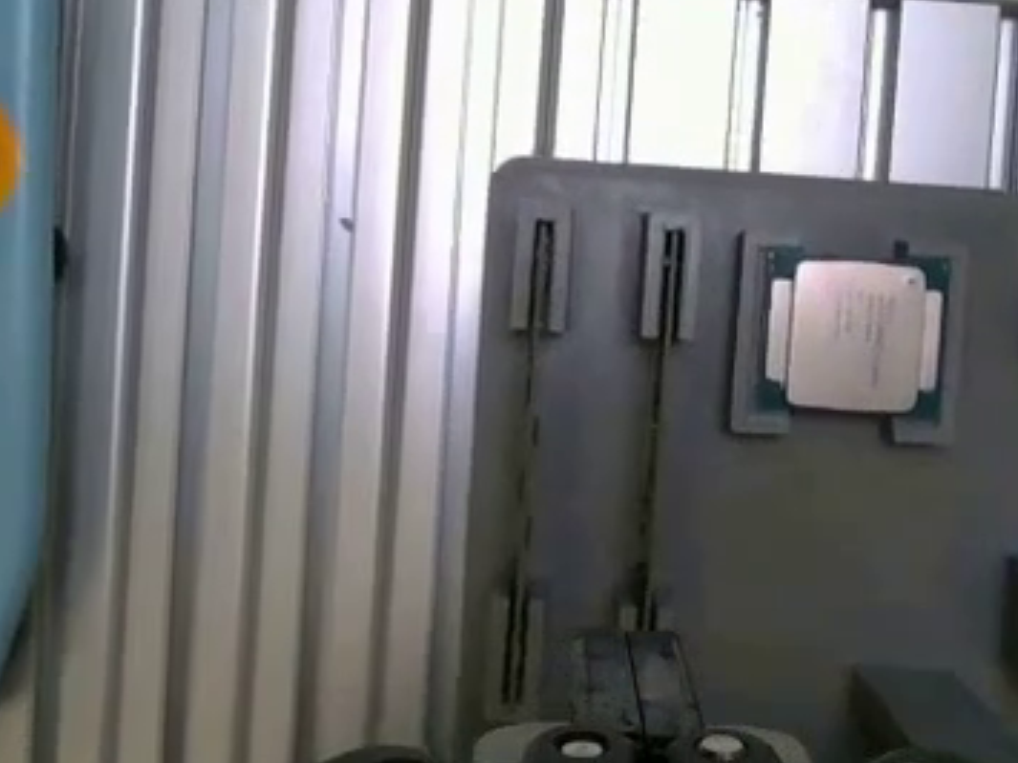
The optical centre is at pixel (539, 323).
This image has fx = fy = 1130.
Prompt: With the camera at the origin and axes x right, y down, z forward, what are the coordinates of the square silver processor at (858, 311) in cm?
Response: (9.0, -0.3, 31.9)

